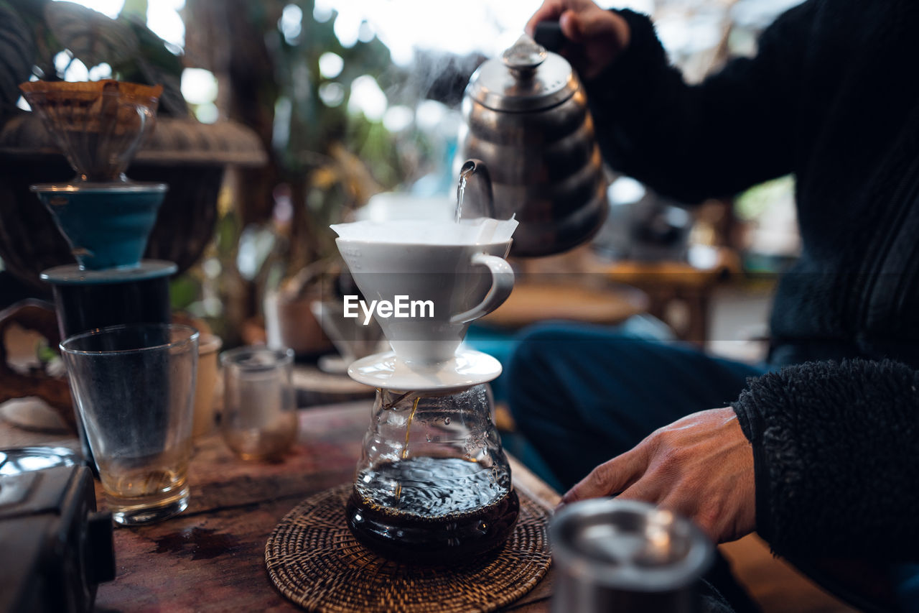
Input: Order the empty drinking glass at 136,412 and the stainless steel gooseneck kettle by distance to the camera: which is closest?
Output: The empty drinking glass.
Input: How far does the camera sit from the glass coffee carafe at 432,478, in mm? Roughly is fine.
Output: 446 mm.
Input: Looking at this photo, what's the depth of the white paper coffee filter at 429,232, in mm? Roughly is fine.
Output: 434 mm.
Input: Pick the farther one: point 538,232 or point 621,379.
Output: Point 621,379.
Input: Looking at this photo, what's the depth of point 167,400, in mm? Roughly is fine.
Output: 478 mm.
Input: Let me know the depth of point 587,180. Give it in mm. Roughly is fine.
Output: 610 mm.
